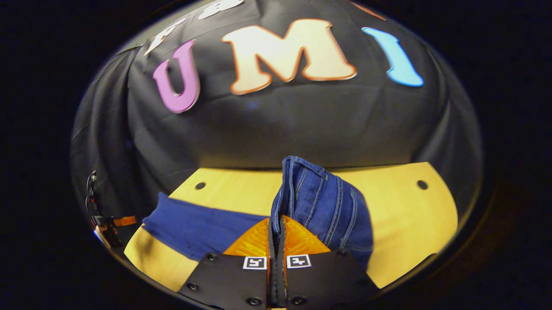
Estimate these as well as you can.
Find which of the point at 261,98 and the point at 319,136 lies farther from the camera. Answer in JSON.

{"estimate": "point at 319,136"}

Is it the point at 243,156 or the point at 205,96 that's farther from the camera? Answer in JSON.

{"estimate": "point at 243,156"}

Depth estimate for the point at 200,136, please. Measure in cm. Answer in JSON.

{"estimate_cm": 48.7}

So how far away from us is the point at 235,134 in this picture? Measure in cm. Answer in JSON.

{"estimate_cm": 46.5}

